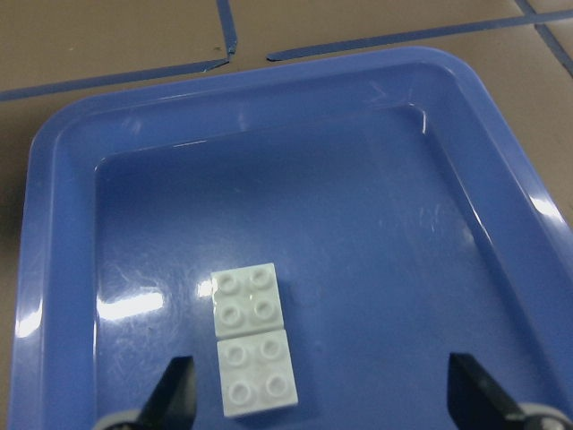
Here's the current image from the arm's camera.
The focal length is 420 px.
Q: For the log: distance between the spot at (210, 241) and the spot at (85, 403), in cm? Roughly is fine.
A: 10
Q: Would the spot at (230, 397) be more than 10 centimeters from the camera in this shot? (yes/no)
A: Yes
Q: Report the depth value at the spot at (273, 330). Report lengths in cm. Roughly is fine.
A: 19
Q: Check whether the distance from the camera to the spot at (108, 363) is below 14 centimeters. (yes/no)
A: No
Q: Please estimate how far the spot at (89, 213) lies from the spot at (230, 397). Report lengths in cm. Roughly is fine.
A: 14
Q: Is the spot at (85, 403) farther from the camera than the spot at (89, 213)? (yes/no)
A: No
Q: i need the depth for the spot at (460, 368)
Report lengths in cm. Roughly is fine.
A: 13
